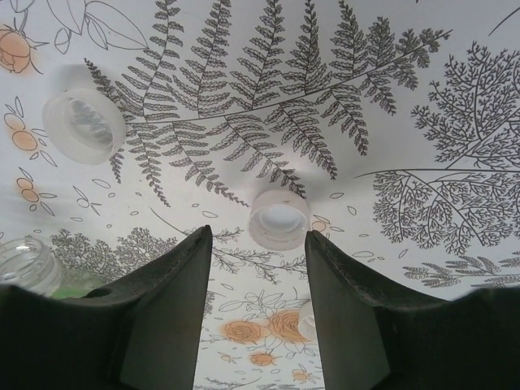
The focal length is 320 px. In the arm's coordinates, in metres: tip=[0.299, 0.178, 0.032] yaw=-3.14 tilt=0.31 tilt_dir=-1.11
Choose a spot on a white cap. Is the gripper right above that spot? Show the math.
White cap: pixel (279, 218)
Where the gripper would land: (262, 214)
Error right in the image ~ 0.009 m
Error up in the image ~ -0.003 m
Image right, in the arm's axes = (cos(yaw), sin(yaw)) = (cos(-3.14), sin(-3.14)) = (-1.000, -0.002)
Image up, in the arm's axes = (-sin(yaw), cos(yaw)) = (0.002, -1.000)
Move = error right * image right + error up * image up = 0.009 * (-1.000, -0.002) + (-0.003) * (0.002, -1.000) = (-0.009, 0.003) m
Target = tip + move = (0.299, 0.178) + (-0.009, 0.003) = (0.290, 0.181) m
Distance to move = sqrt((-0.009)**2 + 0.003**2) = 0.009 m
Lined up (within 0.02 m)? 0.009 < 0.02, so yes
